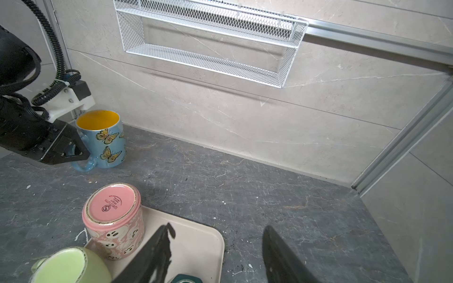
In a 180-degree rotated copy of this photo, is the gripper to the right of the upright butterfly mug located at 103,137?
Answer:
no
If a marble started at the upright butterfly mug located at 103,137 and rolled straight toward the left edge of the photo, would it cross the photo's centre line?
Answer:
no
